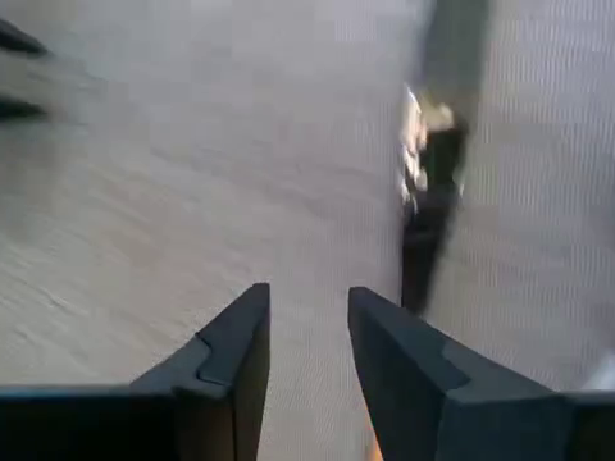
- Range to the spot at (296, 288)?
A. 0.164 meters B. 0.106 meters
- A. 0.164 meters
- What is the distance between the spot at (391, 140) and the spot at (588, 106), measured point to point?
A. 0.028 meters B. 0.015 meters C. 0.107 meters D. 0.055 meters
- D. 0.055 meters
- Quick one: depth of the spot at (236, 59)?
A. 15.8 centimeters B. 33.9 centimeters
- A. 15.8 centimeters
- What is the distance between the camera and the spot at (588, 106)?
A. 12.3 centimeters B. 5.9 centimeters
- A. 12.3 centimeters
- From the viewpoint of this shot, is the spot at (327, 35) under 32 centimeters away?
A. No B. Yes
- B. Yes
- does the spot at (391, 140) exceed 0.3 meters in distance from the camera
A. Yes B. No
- B. No
